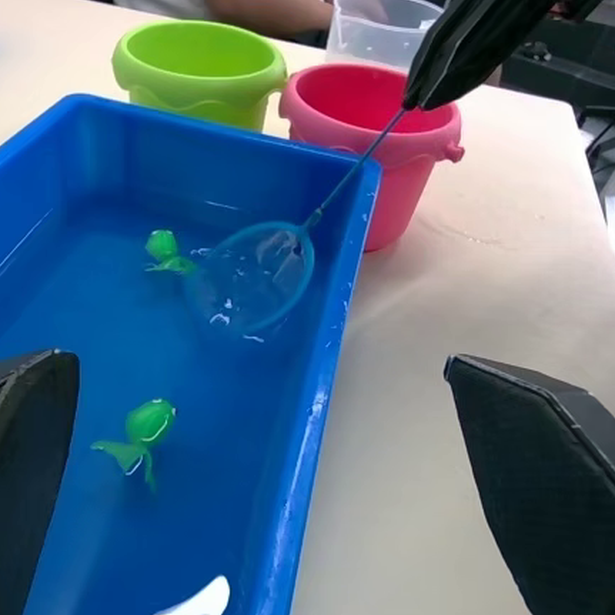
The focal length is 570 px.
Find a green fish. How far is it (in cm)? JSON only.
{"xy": [150, 424], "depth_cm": 22.6}
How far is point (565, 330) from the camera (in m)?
0.344
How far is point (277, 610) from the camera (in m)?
0.123
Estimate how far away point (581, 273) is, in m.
0.389
